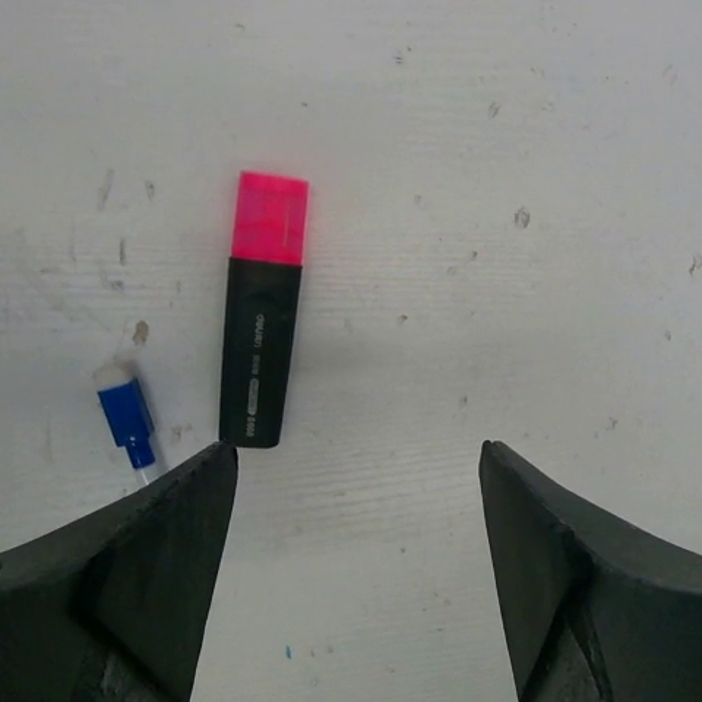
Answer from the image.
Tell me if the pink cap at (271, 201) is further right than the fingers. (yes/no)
No
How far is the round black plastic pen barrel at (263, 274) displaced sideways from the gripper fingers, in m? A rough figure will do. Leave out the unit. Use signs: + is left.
+0.04
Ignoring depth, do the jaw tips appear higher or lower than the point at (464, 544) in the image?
Higher
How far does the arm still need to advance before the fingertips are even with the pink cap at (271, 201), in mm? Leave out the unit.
102
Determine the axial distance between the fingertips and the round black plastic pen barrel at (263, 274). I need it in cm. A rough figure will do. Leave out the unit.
8
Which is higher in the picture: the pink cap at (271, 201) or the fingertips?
The pink cap at (271, 201)
